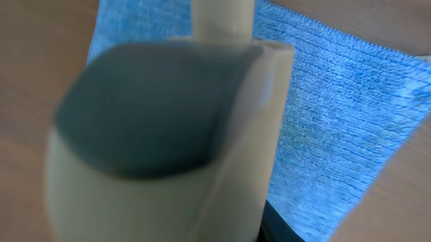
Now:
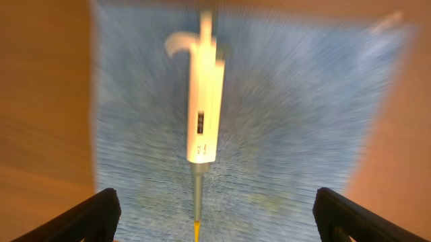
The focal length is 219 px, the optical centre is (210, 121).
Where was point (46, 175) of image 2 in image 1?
[10, 141]
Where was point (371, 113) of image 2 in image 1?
[389, 151]
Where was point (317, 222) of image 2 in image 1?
on the gripper
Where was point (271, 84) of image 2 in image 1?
[292, 96]
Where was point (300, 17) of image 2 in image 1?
[345, 29]
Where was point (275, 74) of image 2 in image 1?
[299, 86]
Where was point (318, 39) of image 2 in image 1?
[358, 59]
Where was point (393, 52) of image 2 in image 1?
out of view
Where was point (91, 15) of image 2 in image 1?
out of view
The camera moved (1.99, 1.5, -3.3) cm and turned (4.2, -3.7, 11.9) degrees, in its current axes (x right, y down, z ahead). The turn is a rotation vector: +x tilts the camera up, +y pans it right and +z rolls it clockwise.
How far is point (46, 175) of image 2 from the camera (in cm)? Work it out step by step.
Match in image 1: (10, 141)
Lens distortion: small
With the camera's turn undone = (10, 141) rotated by (-4.2, 3.7, -11.9) degrees = (41, 194)
Shift in y = 194 - 175 = 19 px
Pixels from centre = 194 - 121 = 73 px
Depth = (focal length × move down - pixels from centre × move ahead) / shift = (219 × 1.5 - 73 × (-3.3)) / 19 = (328.5 - (-240.9)) / 19 = 569.4 / 19 = 30.0 cm
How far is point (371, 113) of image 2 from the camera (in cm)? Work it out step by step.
Match in image 1: (389, 151)
Lens distortion: small
With the camera's turn undone = (389, 151) rotated by (-4.2, 3.7, -11.9) degrees = (420, 128)
Shift in x = 420 - 371 = 49 px
Pixels from centre = 420 - 210 = 210 px
Depth = (focal length × move right - pixels from centre × move ahead) / shift = (219 × 1.99 - 210 × (-3.3)) / 49 = (435.81 - (-693)) / 49 = 1128.81 / 49 = 23.0 cm
